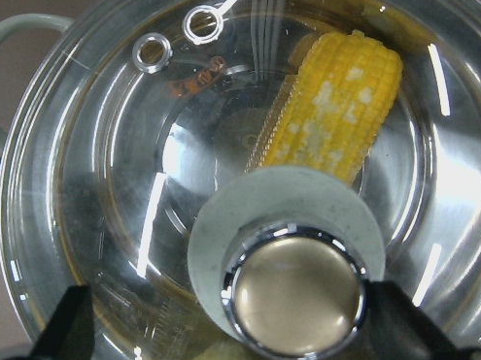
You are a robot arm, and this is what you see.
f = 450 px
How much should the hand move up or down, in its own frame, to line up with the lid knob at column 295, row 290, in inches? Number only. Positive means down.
-0.5
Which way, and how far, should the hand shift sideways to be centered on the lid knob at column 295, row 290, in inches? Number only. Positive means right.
+0.7
